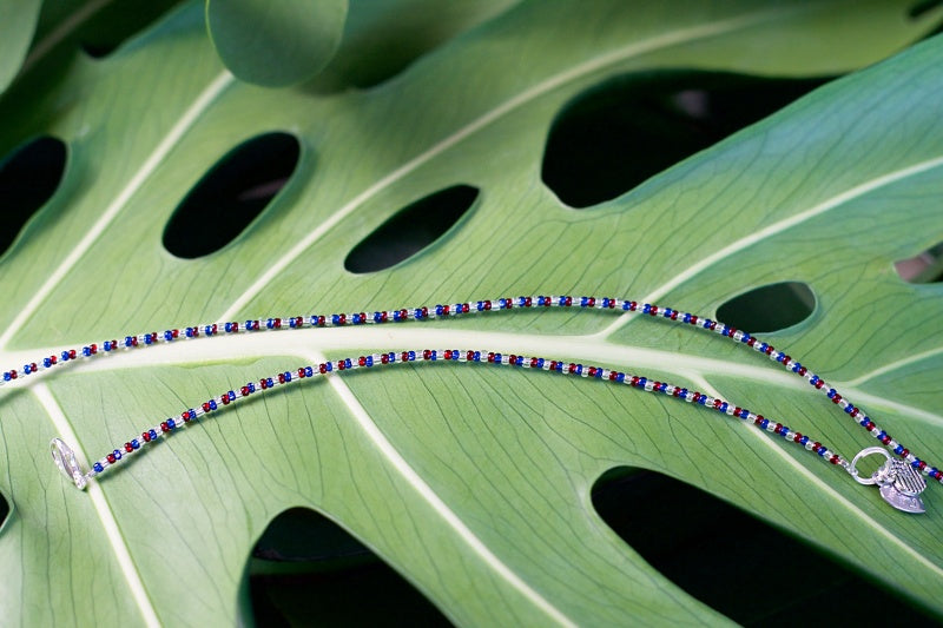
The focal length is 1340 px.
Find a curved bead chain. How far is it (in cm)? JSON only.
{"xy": [449, 355], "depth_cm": 27.7}
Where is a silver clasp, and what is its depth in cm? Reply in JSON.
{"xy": [892, 481], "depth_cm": 26.6}
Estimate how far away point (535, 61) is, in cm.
31.6
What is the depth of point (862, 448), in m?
0.27
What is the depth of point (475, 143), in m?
0.31
